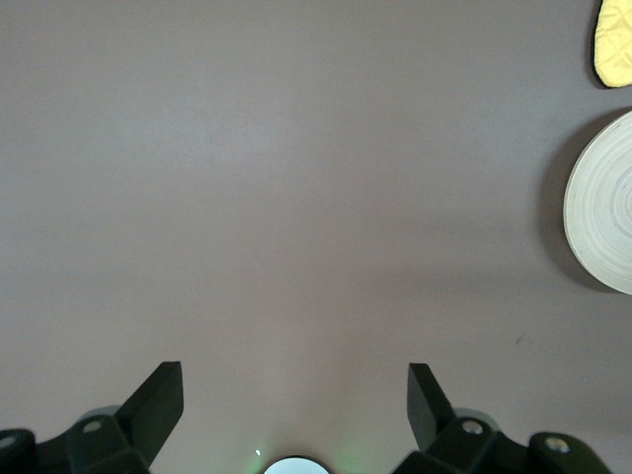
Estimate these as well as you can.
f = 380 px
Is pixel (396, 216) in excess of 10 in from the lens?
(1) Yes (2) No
1
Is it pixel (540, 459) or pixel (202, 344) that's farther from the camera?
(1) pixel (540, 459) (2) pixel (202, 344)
2
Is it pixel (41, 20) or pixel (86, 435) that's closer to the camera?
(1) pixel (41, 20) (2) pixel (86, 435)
2
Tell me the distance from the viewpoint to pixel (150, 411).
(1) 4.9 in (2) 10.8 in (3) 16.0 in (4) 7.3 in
1
